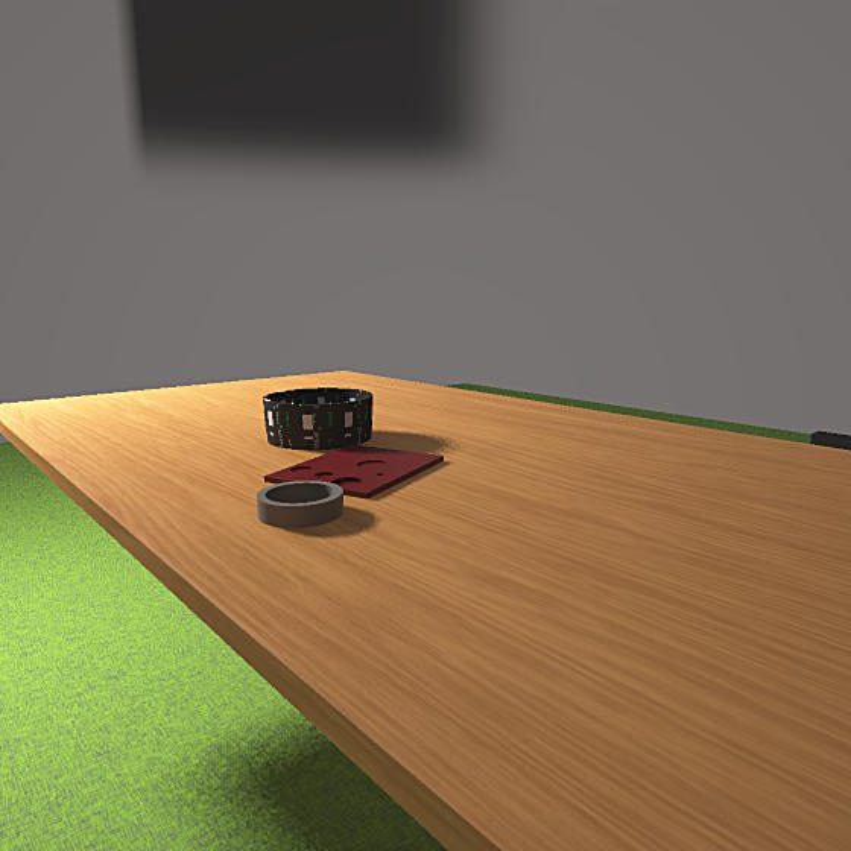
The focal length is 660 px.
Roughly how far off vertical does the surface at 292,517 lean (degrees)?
0°.
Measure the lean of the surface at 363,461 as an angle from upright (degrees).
87°.
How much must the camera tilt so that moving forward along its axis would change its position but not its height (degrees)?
12°.
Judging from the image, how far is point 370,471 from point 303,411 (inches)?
7.8 inches.
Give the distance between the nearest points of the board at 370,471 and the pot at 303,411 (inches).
0.6 inches.
